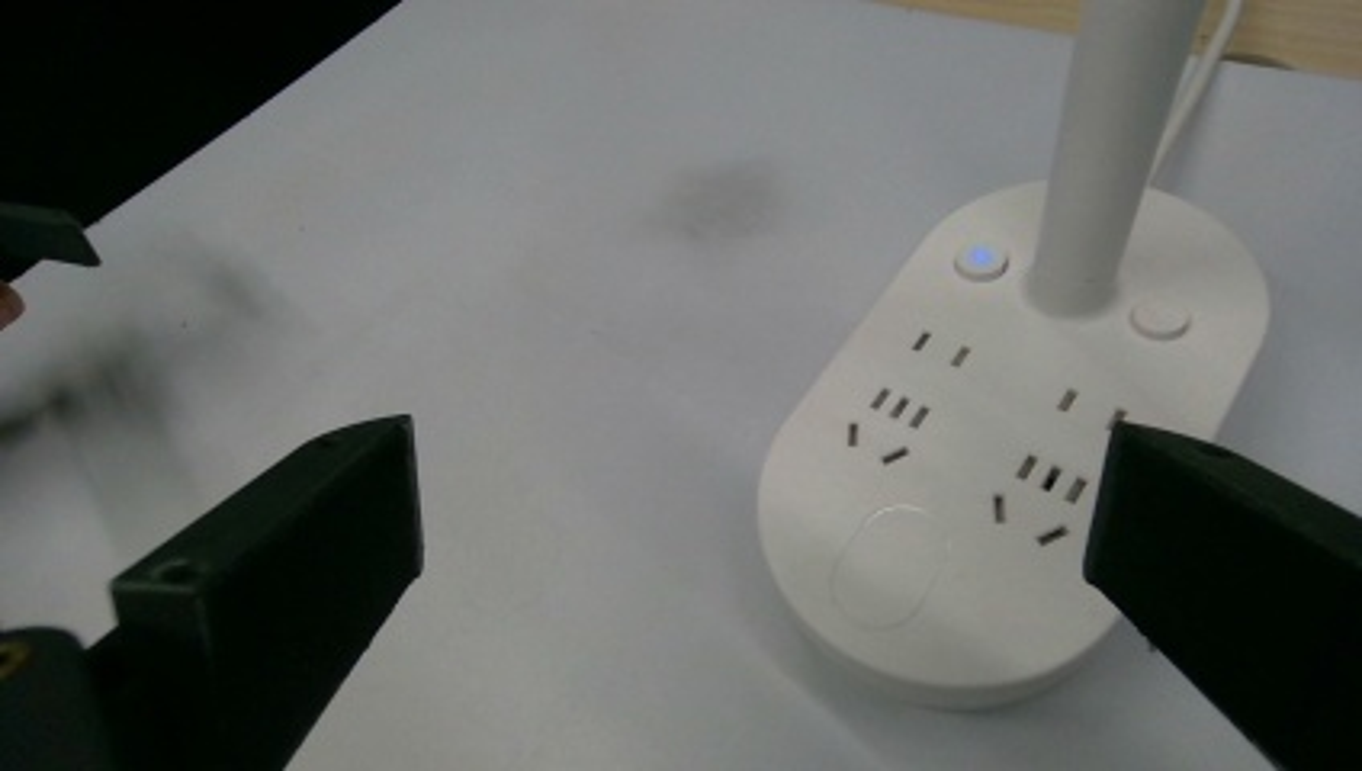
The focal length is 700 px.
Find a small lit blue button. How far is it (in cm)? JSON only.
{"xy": [978, 258], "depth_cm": 22.3}
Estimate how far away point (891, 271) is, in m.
0.268
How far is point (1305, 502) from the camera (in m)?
0.070
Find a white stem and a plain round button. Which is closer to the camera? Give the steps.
White stem: pixel (1106, 146), depth: about 15.7 cm
Plain round button: pixel (1161, 319), depth: about 19.3 cm
Depths: 15.7 < 19.3
Closer: white stem
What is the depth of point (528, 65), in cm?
44.0
